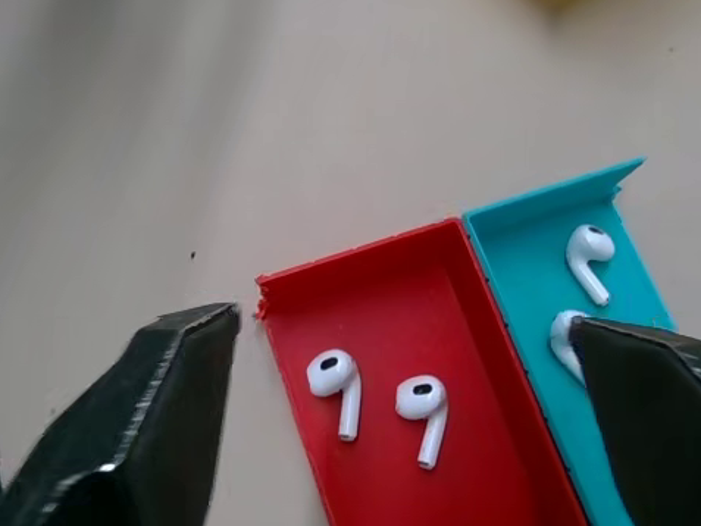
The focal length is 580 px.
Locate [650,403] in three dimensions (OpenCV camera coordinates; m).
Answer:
(0.041, 0.019, 0.077)

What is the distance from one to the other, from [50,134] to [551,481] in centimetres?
21.6

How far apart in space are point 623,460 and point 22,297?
0.199 m

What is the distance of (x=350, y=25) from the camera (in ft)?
0.814

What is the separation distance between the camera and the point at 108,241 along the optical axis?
21.3 cm

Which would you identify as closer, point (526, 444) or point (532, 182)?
point (526, 444)

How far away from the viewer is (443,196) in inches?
8.78

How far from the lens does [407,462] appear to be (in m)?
0.187

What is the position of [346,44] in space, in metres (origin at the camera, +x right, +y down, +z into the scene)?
(-0.002, -0.091, 0.245)

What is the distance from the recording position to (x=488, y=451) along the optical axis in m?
0.188

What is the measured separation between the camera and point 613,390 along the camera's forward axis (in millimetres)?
88

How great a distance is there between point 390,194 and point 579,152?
79 millimetres

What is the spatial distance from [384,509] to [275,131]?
0.145m

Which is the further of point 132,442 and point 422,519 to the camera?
point 422,519

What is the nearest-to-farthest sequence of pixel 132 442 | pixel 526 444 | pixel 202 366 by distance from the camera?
pixel 132 442 < pixel 202 366 < pixel 526 444

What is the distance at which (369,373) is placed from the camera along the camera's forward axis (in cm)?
19.5

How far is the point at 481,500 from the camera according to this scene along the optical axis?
18.4 cm

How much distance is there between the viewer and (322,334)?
20.0 cm

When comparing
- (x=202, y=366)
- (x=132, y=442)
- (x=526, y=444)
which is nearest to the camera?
(x=132, y=442)

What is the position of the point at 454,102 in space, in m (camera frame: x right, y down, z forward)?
(0.042, -0.065, 0.237)

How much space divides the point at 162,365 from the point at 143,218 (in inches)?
6.19

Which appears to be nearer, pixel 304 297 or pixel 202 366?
pixel 202 366

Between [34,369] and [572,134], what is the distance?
0.219m
